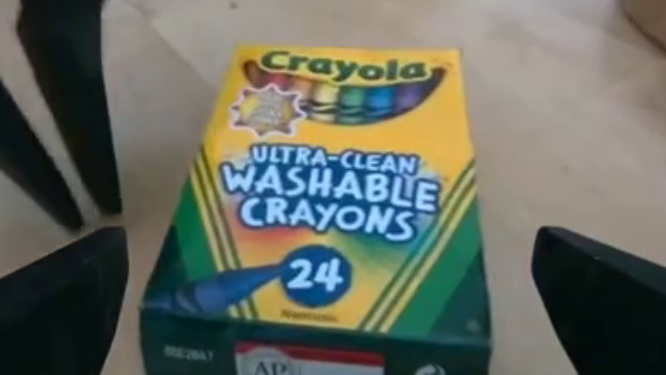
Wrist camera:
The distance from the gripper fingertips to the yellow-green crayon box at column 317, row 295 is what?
The yellow-green crayon box at column 317, row 295 is 1.2 centimeters away.
